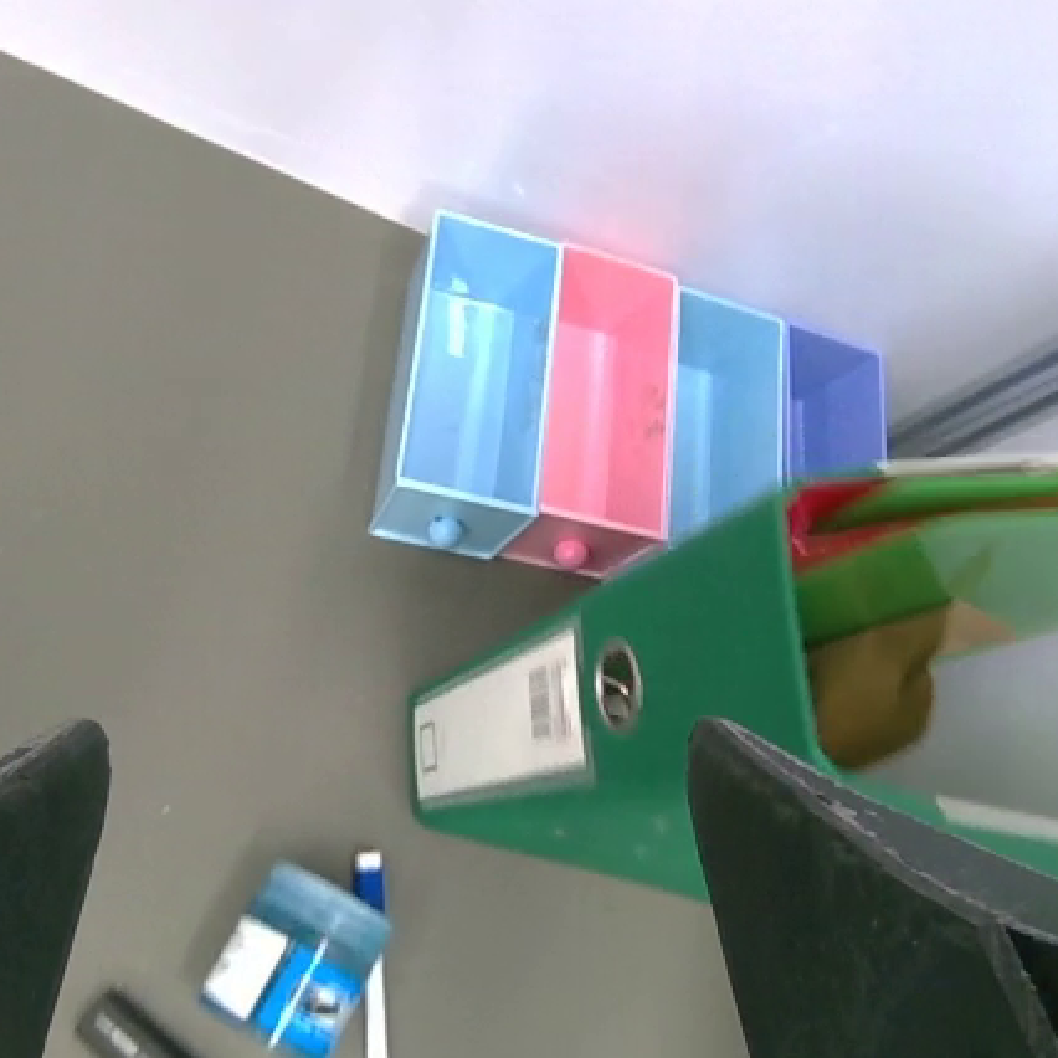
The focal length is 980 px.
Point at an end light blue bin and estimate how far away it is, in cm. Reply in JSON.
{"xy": [460, 458], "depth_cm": 57.0}
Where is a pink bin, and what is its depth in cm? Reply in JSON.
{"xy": [614, 321], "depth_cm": 60.7}
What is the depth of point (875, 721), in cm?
38.1
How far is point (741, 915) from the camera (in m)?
0.126
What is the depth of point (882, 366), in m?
0.607
